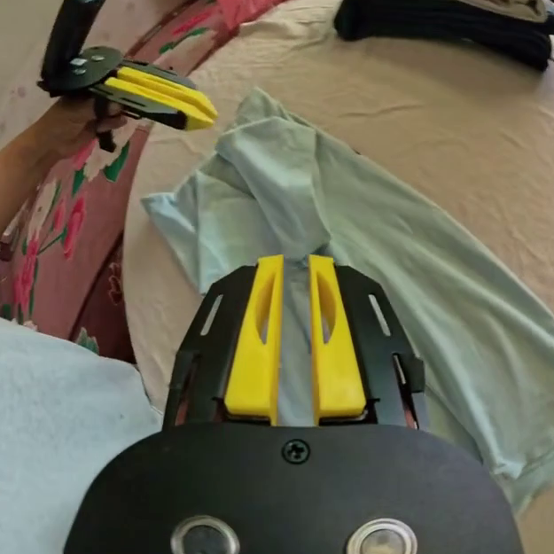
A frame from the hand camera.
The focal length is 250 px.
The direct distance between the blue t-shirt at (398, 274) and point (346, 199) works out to 9.7 centimeters.
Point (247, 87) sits 35.5 centimeters from the camera.
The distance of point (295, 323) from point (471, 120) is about 32.1 centimeters.
